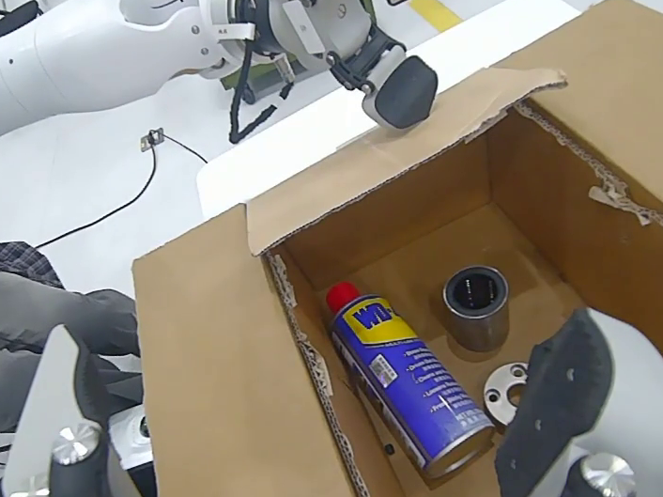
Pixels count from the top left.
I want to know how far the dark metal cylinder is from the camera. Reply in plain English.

I'd estimate 388 millimeters.

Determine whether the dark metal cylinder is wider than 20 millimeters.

Yep

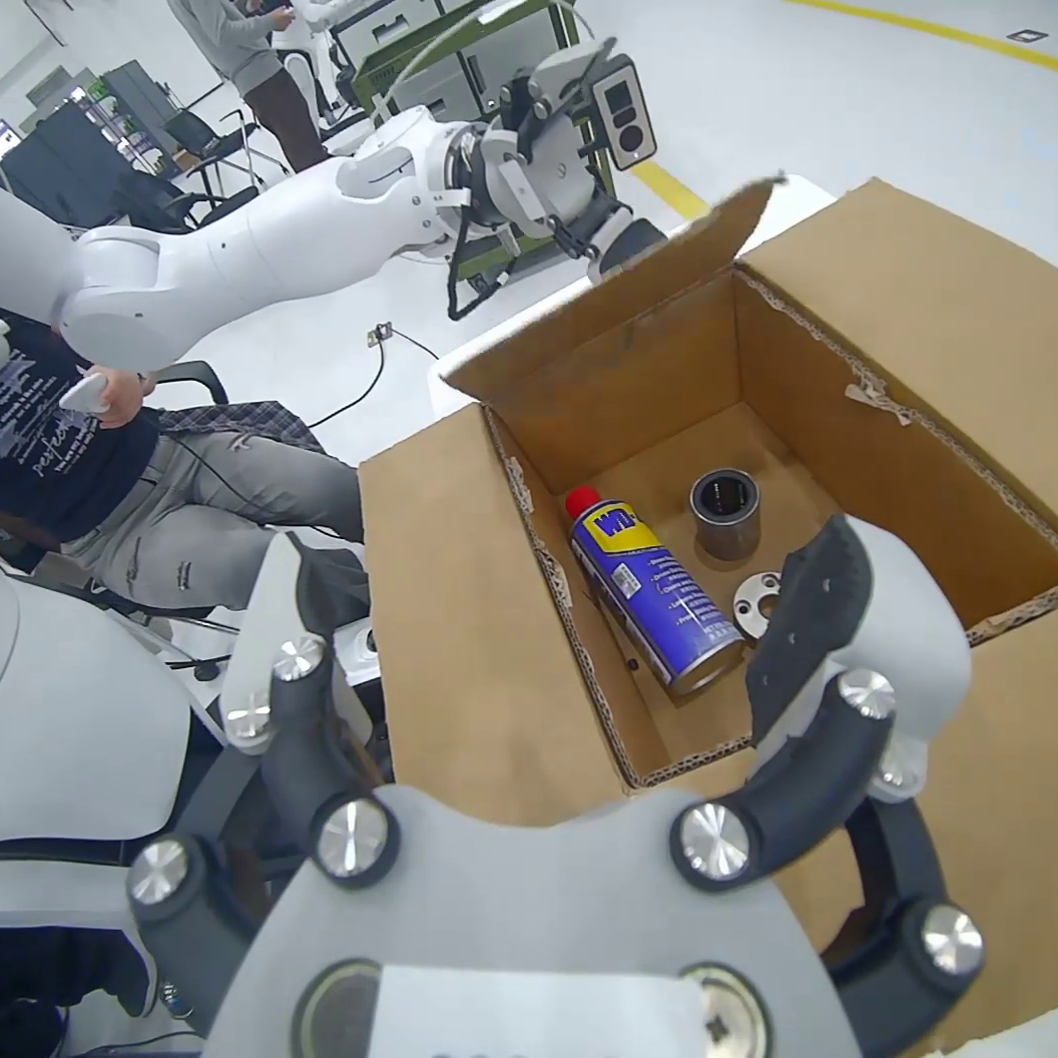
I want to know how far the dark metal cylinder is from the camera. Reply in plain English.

I'd estimate 388 millimeters.

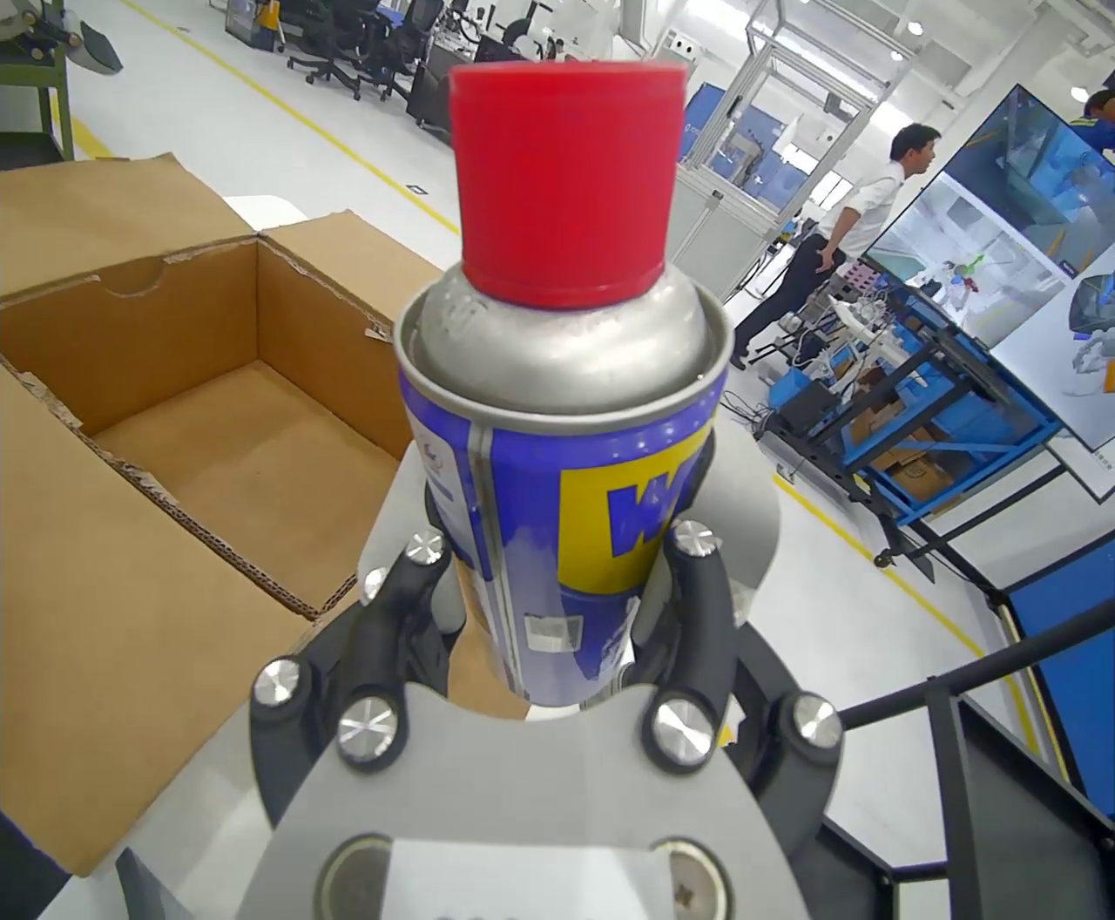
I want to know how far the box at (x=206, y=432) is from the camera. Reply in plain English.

I'd estimate 402 millimeters.

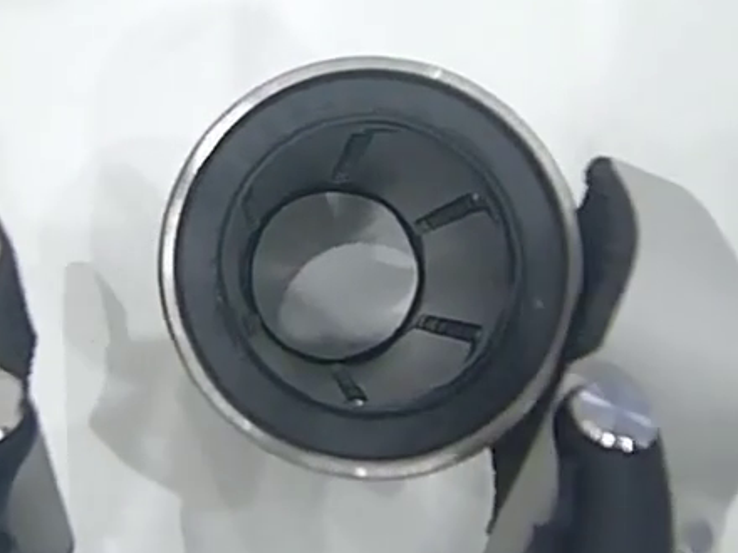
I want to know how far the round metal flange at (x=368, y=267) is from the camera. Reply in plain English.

I'd estimate 157 millimeters.

